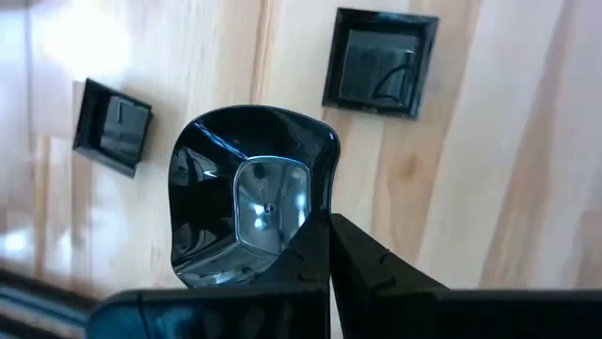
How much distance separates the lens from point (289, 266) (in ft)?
0.220

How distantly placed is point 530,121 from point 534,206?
55 mm

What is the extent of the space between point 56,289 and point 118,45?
0.807ft

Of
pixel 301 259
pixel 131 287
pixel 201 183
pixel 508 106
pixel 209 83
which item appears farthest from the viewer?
pixel 131 287

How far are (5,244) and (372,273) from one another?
402mm

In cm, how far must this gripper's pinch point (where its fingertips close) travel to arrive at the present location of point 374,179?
11.5

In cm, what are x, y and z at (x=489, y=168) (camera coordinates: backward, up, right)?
(-19.9, 0.3, 12.2)

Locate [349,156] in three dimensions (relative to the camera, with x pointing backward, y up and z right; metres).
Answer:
(-0.218, 0.011, 0.033)

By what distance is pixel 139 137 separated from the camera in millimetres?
241

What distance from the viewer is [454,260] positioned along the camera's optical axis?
213mm

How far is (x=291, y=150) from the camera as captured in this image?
117mm

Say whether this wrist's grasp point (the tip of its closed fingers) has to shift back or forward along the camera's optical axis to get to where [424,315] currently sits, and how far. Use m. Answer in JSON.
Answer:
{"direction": "back", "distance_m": 0.069}

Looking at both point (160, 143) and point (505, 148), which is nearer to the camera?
point (505, 148)

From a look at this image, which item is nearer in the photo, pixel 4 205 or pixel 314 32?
pixel 314 32

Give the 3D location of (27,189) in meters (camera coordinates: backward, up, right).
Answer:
(-0.289, -0.017, -0.265)

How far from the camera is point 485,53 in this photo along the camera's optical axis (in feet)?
0.618

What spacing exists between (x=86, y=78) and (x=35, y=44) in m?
0.057

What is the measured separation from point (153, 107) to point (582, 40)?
0.963 ft

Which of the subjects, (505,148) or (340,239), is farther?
(505,148)

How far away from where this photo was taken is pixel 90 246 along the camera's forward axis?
0.931ft

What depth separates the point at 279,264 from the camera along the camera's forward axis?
0.225ft

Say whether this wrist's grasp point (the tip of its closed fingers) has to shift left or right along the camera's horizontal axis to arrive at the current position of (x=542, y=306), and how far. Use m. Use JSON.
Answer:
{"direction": "right", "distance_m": 0.019}

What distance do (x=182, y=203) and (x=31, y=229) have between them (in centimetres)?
27.7

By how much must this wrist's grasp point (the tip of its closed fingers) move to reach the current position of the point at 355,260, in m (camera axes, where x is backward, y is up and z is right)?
(0.038, -0.002, 0.002)

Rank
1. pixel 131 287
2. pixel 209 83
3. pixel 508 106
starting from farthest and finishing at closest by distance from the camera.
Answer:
pixel 131 287 > pixel 209 83 > pixel 508 106

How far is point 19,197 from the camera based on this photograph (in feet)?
0.961

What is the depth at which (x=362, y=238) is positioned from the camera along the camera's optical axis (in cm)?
8.3
